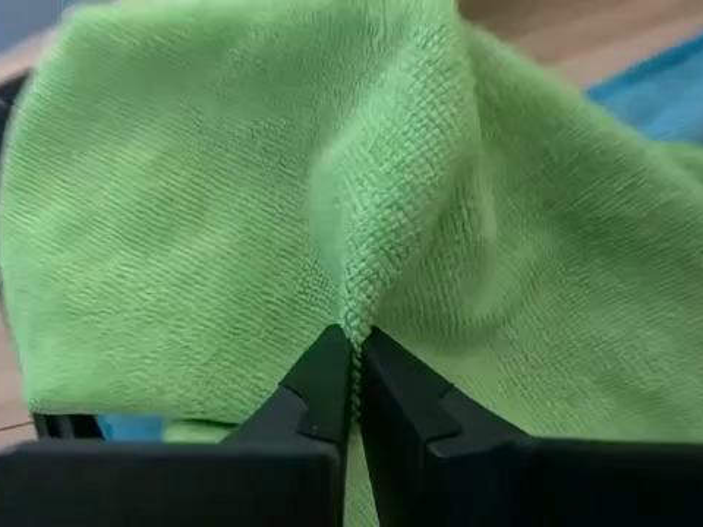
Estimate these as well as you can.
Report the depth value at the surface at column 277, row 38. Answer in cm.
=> approximately 12.4 centimetres
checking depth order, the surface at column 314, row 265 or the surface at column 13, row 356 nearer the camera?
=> the surface at column 314, row 265
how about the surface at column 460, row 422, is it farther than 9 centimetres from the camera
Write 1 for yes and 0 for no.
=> 0
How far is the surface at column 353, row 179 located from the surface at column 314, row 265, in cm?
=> approximately 2.9 centimetres
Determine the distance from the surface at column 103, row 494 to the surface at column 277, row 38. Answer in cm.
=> approximately 11.8 centimetres
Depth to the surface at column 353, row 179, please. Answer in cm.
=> approximately 11.3 centimetres
